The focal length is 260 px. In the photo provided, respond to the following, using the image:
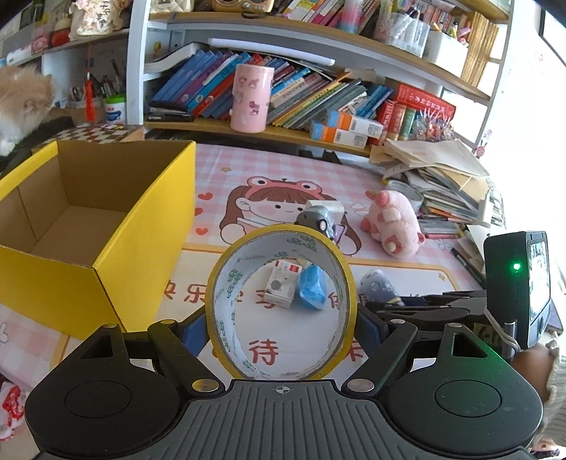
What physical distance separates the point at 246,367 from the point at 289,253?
2.55 inches

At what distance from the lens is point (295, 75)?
0.56 metres

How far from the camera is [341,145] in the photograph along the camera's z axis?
2.063 feet

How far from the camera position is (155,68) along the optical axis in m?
0.48

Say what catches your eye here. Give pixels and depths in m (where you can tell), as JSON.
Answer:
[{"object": "open yellow box", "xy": [142, 226], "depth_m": 0.180}, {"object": "cat", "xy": [21, 103]}, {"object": "pink cup", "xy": [251, 99], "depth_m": 0.521}, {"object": "yellow tape roll", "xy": [226, 283], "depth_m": 0.134}]

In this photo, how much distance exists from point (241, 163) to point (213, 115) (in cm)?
21.6

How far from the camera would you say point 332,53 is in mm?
591

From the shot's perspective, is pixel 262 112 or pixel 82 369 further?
pixel 262 112

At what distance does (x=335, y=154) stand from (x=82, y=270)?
24.54 inches

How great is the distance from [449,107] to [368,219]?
1.843 ft

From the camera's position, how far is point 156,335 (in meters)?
0.08

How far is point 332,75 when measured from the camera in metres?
0.57

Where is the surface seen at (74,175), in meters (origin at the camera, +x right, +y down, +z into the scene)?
(-0.311, -0.101, 0.290)

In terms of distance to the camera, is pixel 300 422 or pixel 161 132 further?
pixel 161 132

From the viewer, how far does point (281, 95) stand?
595mm

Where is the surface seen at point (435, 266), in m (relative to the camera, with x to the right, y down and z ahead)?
(0.246, 0.037, 0.379)

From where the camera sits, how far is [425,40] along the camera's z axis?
409 millimetres

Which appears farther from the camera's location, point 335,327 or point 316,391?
point 335,327
